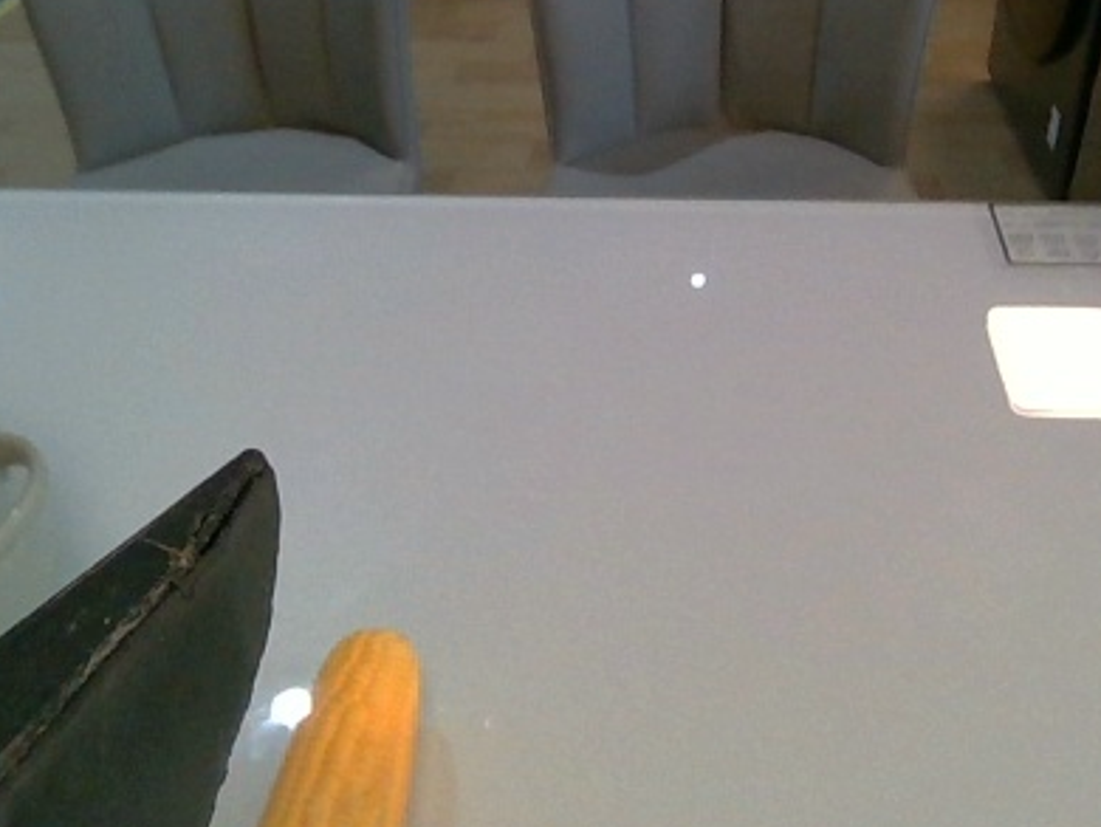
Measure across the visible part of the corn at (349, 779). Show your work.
Actual size ≈ 4.5 cm
Endpoints: (284, 763), (410, 795)
Apparent size = √((410 − 284)² + (795 − 763)²) = 130 px
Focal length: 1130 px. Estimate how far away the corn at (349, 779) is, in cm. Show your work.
Distance from the camera = focal length × actual size / apparent size = 1130 × 4.5 / 130 = 39.1 cm
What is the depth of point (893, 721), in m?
0.457
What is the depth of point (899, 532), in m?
0.547
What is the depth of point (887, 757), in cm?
44.4
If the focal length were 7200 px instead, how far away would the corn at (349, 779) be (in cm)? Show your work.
Distance from the camera = focal length × actual size / apparent size = 7200 × 4.5 / 130 = 249.2 cm
